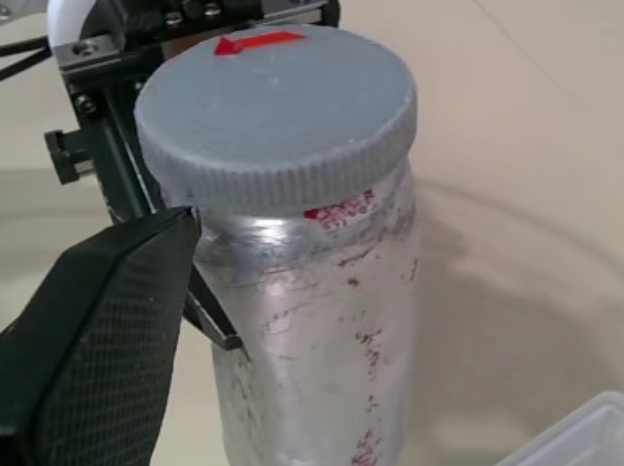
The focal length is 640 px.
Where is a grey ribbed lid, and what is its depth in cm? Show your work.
Location: (289, 127)
Opposite edges: (136, 120), (415, 120)
Span in pixels = 415 − 136 = 279 px
Real span ≈ 5.0 cm
Depth = focal length × real span ÷ span in pixels = 640 × 5.0 ÷ 279 = 11.5 cm
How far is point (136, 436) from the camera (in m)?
0.075
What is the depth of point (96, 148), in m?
0.165
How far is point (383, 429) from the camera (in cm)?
14.9
